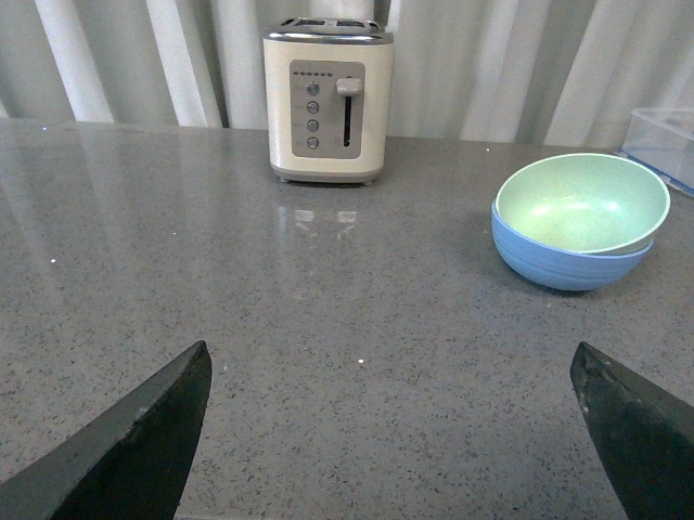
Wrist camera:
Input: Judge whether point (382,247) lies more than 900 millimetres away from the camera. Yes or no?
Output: no
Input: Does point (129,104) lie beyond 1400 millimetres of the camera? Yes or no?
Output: no
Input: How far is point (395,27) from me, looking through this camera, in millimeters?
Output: 677 millimetres
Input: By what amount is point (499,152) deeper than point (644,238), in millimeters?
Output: 397 millimetres
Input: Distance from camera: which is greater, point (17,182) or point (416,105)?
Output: point (416,105)
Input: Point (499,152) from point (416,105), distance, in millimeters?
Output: 163 millimetres
